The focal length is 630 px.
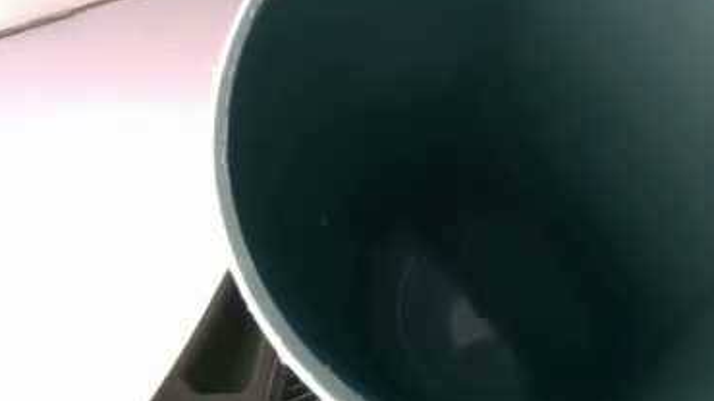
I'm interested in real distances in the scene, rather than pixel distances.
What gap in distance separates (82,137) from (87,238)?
57 mm

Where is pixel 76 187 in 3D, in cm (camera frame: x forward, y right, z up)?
(35.6, -14.7, 0.6)

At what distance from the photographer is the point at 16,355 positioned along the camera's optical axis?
329mm

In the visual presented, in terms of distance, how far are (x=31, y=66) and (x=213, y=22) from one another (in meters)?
0.101

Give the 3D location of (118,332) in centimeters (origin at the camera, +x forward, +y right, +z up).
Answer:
(33.2, -11.9, -6.7)

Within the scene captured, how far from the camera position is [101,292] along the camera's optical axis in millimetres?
338

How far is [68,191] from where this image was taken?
1.164 feet

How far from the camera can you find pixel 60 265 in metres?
0.343

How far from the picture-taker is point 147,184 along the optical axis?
0.356 m

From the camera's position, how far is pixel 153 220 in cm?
35.0

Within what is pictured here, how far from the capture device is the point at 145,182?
14.05 inches

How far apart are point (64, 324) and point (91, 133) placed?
104 millimetres

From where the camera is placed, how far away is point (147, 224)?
0.349 m
